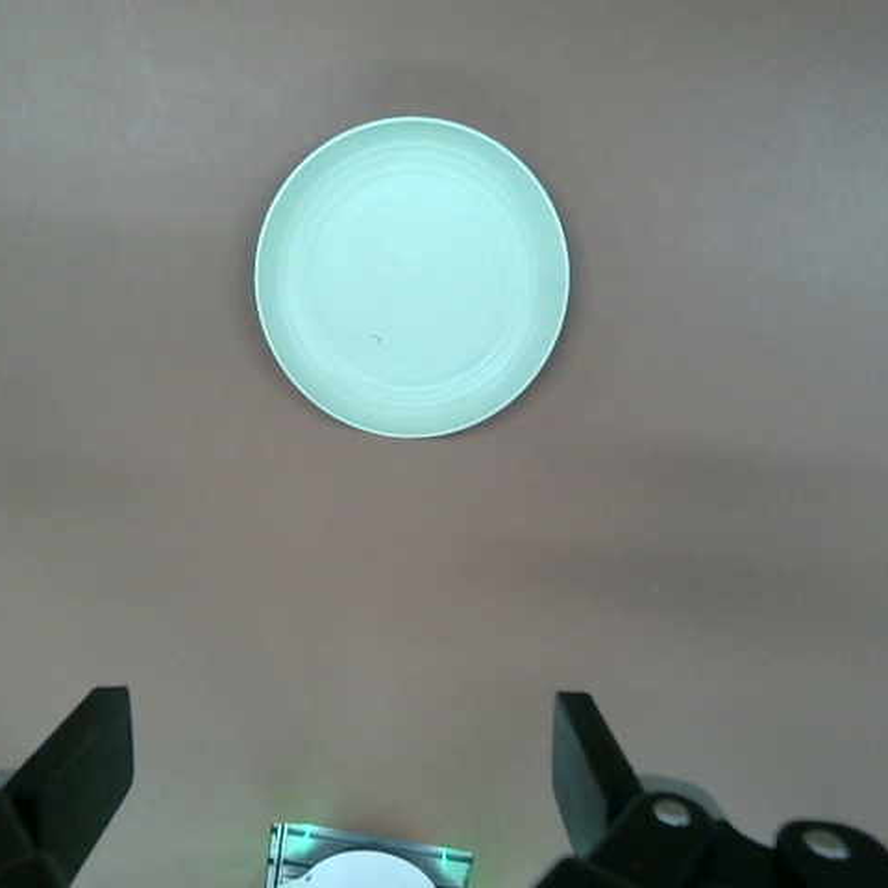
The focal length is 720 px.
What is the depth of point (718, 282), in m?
0.524
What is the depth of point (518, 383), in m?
0.538
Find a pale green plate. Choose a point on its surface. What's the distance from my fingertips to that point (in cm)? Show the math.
Where the fingertips would meet: pixel (349, 707), depth ≈ 16.4 cm
Pale green plate: pixel (415, 258), depth ≈ 52.8 cm
Forward = object depth − fingertip depth = 52.8 − 16.4 = 36.4 cm
Right of the fingertips ≈ 2.4 cm
Down from the fingertips ≈ -19.9 cm
Straight-line distance = √(forward² + right² + down²) = √(36.4² + 2.4² + (-19.9)²) = 41.6 cm
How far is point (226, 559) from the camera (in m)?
0.608
